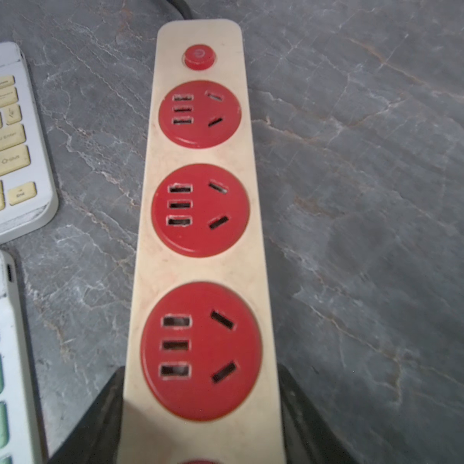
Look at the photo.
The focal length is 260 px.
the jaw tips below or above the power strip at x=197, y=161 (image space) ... Below.
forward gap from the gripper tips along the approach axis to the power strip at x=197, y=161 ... 2 inches.
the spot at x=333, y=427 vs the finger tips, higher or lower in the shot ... Lower.
